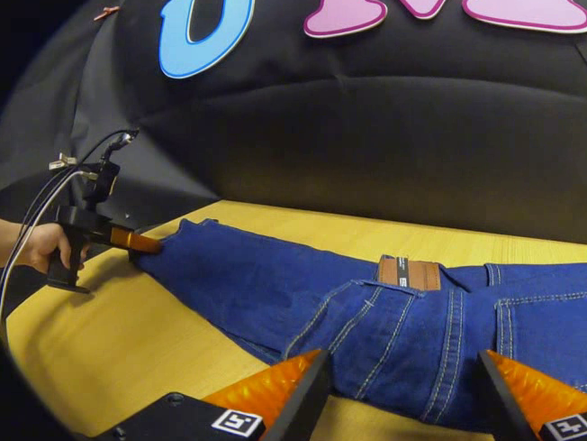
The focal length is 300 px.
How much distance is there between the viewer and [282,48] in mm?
382

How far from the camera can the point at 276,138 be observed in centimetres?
50.0

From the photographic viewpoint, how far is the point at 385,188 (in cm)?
42.9

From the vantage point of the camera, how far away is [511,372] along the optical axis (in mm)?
87

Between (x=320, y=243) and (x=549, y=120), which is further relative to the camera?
(x=320, y=243)

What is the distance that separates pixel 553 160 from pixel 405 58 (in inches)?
9.48

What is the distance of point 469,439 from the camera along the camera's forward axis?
0.343 ft

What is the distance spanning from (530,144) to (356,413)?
37.0 centimetres

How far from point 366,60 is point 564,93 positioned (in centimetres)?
25.4

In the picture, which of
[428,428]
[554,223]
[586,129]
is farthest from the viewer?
[554,223]

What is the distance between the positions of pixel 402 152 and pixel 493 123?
137 mm

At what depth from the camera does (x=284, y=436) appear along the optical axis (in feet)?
0.236

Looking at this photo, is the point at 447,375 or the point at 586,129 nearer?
the point at 447,375

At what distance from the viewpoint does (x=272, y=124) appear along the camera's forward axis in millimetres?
486

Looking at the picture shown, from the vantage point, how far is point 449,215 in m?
0.386

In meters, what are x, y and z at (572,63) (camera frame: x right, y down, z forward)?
(0.274, -0.216, 0.158)

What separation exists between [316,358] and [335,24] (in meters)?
0.424

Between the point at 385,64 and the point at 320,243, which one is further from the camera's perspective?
the point at 320,243

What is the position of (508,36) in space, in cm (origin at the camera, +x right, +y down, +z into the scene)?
(20.7, -24.9, 19.4)

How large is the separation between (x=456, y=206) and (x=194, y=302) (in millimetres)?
389

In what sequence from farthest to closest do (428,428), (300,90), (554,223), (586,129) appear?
(300,90)
(554,223)
(586,129)
(428,428)

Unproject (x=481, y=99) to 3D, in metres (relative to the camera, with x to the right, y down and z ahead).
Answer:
(0.206, -0.171, 0.261)

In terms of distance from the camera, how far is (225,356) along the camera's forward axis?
24.5 centimetres
